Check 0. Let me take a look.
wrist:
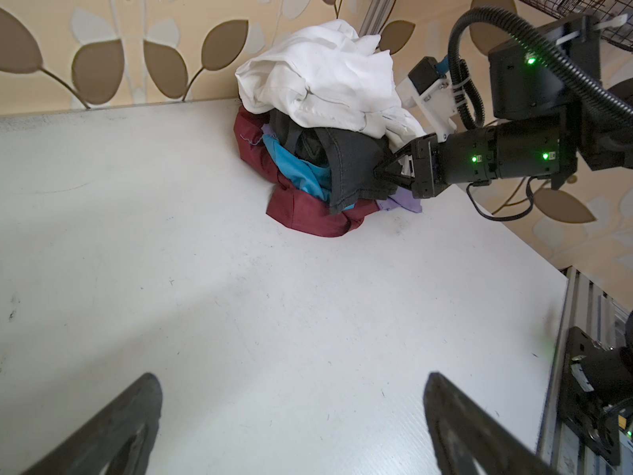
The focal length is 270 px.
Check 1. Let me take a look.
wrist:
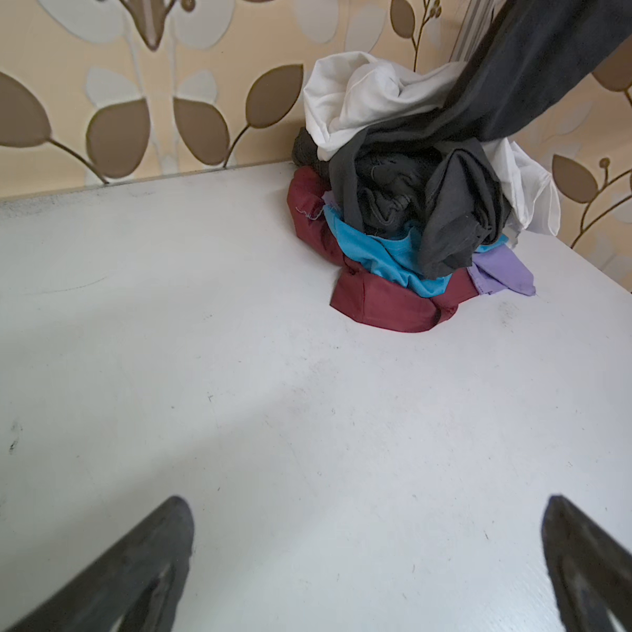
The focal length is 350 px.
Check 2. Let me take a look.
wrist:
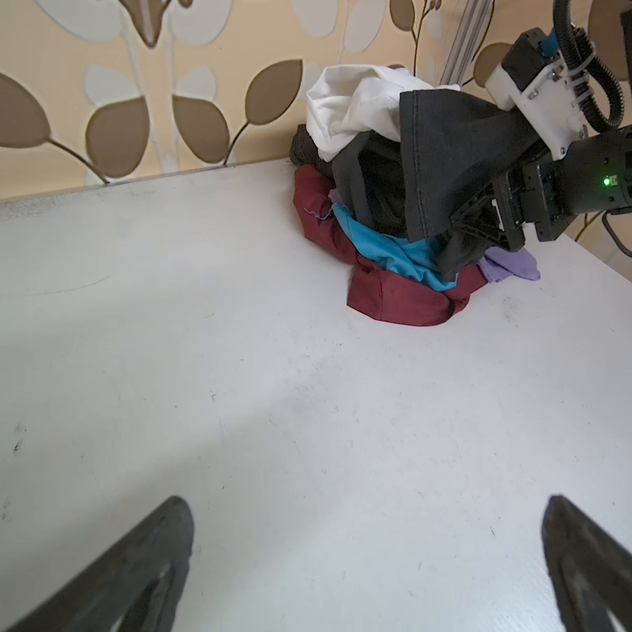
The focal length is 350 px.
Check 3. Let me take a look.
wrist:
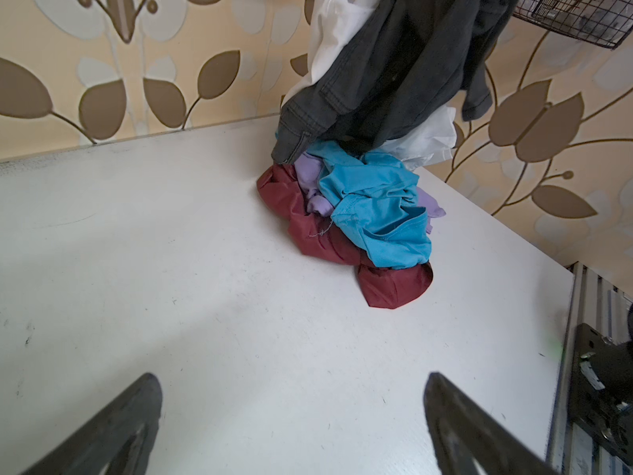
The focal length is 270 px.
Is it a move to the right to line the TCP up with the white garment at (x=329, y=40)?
yes
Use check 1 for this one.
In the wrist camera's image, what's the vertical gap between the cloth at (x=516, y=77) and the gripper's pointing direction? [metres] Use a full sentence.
Looking through the wrist camera, the vertical separation between the gripper's forward line and the cloth at (x=516, y=77) is 0.124 m up.
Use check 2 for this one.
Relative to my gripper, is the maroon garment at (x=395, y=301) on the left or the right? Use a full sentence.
In the photo, the maroon garment at (x=395, y=301) is found to the right of the gripper.
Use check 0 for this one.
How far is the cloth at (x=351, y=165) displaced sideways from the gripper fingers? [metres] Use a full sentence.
The arm's lateral step to align the jaws with the cloth at (x=351, y=165) is 0.087 m to the right.
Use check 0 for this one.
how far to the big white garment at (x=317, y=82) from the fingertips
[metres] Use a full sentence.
The separation between the fingertips and the big white garment at (x=317, y=82) measures 0.374 m.
